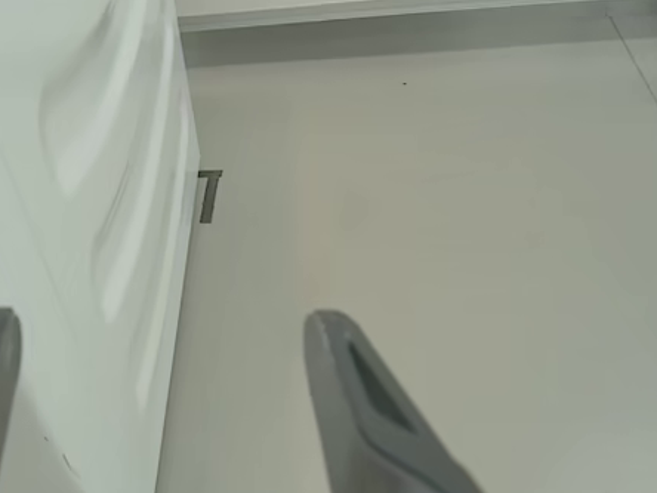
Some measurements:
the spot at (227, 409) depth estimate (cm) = 57.3
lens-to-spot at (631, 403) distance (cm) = 59.3
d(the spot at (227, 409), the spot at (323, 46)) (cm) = 56.1
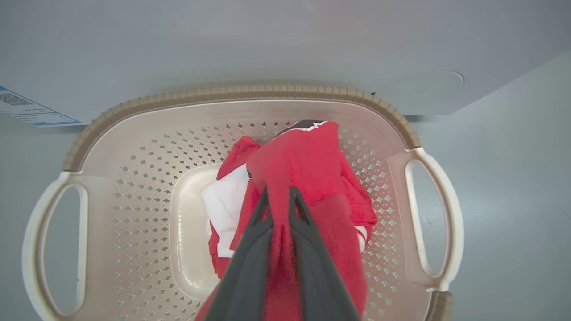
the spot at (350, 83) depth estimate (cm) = 24.4
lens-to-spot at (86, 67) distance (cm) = 16.6
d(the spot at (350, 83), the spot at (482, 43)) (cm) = 11.8
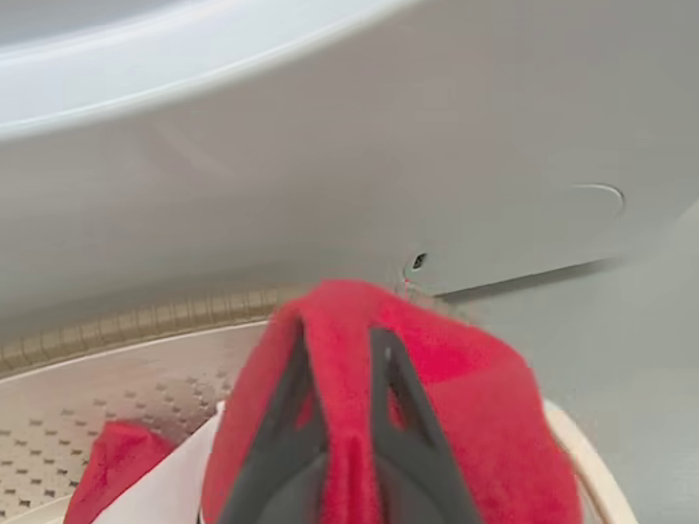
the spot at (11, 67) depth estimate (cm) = 16.5
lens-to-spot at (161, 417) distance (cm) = 28.2
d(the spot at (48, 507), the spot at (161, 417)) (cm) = 7.7
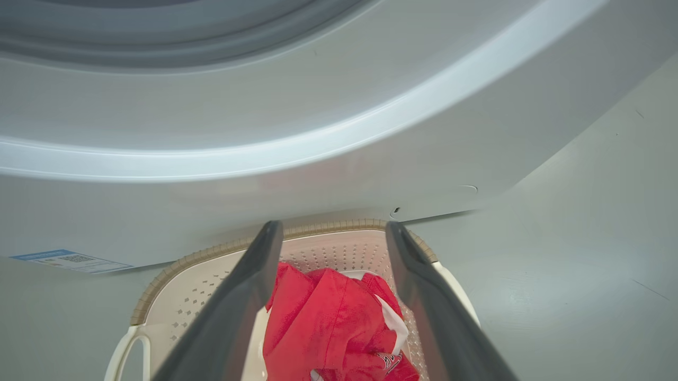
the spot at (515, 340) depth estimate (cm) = 39.1
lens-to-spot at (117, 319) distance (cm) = 28.9
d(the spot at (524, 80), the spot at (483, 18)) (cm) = 5.2
